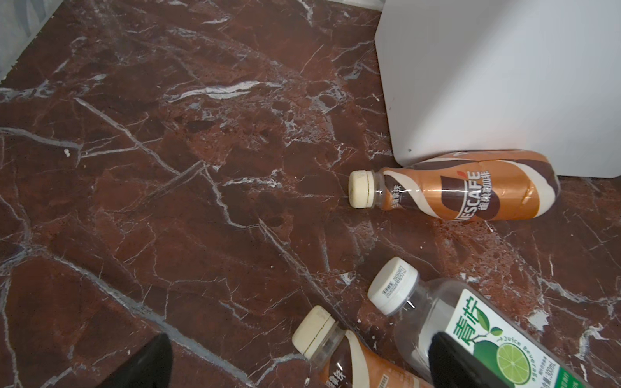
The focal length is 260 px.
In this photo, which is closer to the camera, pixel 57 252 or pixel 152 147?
pixel 57 252

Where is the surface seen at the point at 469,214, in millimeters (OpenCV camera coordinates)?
(133, 16, 225)

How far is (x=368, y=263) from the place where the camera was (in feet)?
0.771

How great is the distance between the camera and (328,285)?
222 mm

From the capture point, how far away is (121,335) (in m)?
0.187

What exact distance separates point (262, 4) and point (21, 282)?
0.383 meters

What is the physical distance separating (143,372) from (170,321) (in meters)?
0.140

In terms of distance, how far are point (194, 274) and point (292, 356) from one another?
3.90 inches

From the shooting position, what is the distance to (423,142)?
23.8 centimetres

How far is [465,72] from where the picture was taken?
0.584 ft

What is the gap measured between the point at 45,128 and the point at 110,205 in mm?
108

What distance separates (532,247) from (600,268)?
6.9cm

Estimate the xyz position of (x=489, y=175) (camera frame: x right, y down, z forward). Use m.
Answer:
(0.143, -0.013, 0.216)

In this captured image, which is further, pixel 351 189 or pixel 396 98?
pixel 396 98

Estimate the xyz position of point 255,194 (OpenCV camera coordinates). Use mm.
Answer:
(-52, 1, 247)

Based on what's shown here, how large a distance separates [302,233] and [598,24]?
21.7cm

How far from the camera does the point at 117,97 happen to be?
270mm

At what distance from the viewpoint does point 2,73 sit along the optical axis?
264 millimetres

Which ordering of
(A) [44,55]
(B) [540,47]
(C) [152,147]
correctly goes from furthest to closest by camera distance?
(A) [44,55] → (C) [152,147] → (B) [540,47]

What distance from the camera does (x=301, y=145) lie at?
0.277 meters

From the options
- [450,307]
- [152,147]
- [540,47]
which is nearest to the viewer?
[540,47]

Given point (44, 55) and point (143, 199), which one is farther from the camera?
point (44, 55)

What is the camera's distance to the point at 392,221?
10.02 inches
